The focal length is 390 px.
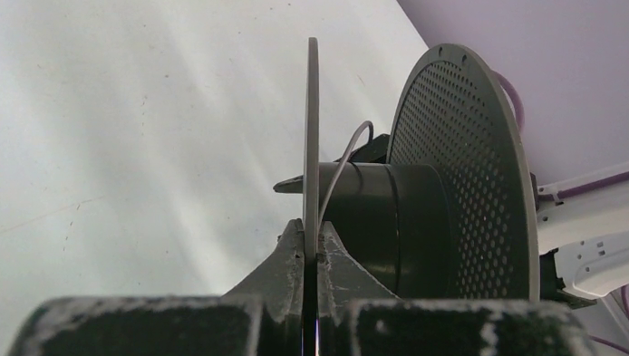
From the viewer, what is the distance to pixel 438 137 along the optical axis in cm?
17.7

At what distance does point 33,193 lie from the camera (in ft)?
1.321

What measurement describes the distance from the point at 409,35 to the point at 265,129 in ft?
1.512

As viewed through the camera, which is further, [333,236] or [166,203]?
[166,203]

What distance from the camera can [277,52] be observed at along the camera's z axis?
648 millimetres

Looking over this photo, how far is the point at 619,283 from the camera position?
43.8 cm

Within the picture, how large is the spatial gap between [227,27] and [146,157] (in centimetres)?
27.1

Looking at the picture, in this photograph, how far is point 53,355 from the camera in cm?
3.1

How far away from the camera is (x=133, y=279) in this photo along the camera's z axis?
1.343 feet

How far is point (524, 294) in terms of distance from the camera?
11.0 centimetres

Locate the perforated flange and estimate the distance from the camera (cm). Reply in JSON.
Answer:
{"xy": [465, 170], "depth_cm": 15.0}

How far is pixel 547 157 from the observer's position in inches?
31.04

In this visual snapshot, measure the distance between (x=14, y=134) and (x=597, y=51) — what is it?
87.5cm

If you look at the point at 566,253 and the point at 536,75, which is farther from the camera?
the point at 536,75

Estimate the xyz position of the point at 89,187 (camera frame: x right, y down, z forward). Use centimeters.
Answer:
(-24.8, 1.0, 43.0)

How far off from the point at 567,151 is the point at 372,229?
2.473ft

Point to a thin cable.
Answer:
(342, 165)

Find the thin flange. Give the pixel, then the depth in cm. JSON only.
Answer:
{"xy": [312, 125], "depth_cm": 13.1}

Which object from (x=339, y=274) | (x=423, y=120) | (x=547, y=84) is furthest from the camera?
(x=547, y=84)

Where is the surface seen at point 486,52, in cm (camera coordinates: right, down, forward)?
(36.5, -26.7, 82.3)
